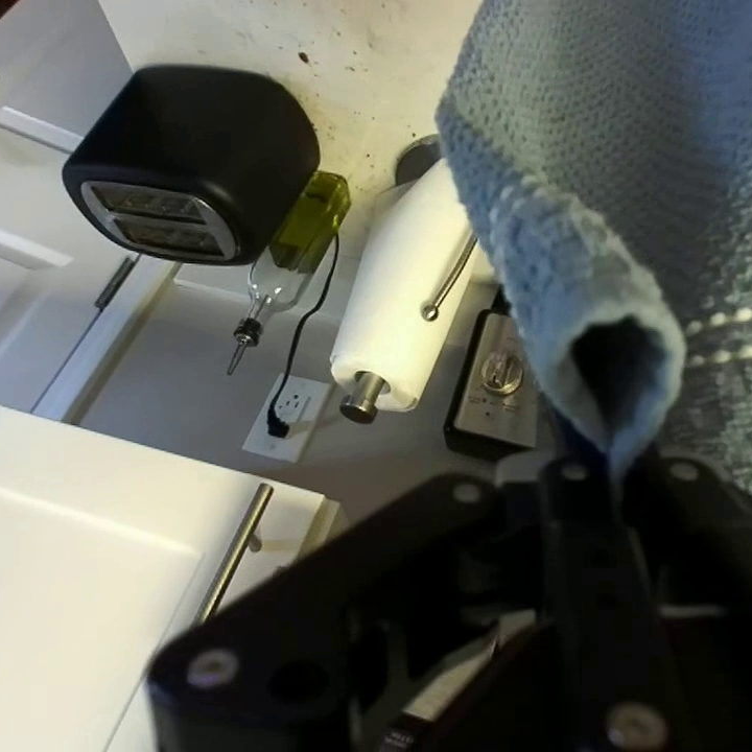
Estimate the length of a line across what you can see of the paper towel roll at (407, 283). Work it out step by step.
Actual span ~ 11.9 cm
Edge pixels: (361, 264), (459, 306)
Span in pixels = sqrt((459 - 361)**2 + (306 - 264)**2) = 107 px
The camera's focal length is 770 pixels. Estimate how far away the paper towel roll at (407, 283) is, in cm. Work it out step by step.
Depth = focal length * actual span / span in pixels = 770 * 11.9 / 107 = 85.6 cm
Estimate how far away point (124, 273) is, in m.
1.151
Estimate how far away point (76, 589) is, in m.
0.574
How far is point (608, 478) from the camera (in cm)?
13.1
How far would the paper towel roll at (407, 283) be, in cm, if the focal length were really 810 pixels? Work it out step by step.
Depth = focal length * actual span / span in pixels = 810 * 11.9 / 107 = 90.1 cm
